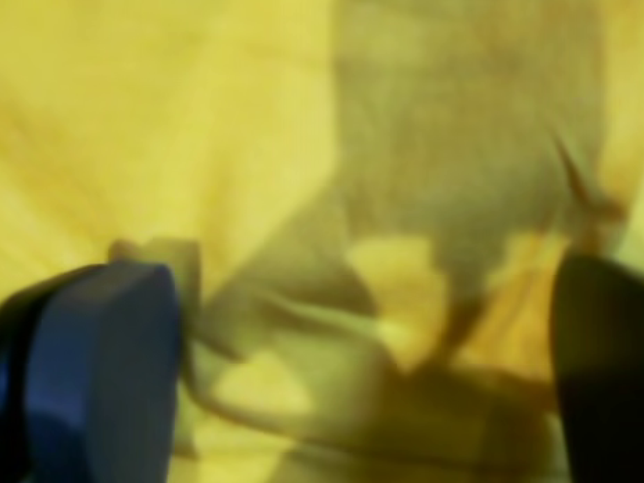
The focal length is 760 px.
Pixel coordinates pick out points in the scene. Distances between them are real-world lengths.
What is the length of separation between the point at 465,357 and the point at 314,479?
0.03 metres

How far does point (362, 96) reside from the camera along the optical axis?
121 mm

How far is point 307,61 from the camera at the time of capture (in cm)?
12.1

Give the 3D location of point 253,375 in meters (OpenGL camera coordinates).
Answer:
(-0.011, -0.022, -0.124)

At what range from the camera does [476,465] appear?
12.6 cm

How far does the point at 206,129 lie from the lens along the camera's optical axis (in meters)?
0.12

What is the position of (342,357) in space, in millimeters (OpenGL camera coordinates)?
(3, -19, -123)

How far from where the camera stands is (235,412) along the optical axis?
126 mm

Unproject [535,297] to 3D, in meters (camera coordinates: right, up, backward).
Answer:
(0.035, -0.010, -0.125)

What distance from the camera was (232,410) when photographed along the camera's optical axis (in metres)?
0.13

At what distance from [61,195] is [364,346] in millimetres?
53

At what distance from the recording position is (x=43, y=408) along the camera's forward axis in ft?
0.24

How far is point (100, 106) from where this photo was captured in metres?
0.12

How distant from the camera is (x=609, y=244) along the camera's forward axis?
0.403ft

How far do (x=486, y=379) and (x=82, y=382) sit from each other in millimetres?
72

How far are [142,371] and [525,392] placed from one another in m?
0.07

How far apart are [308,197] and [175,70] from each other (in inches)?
1.09
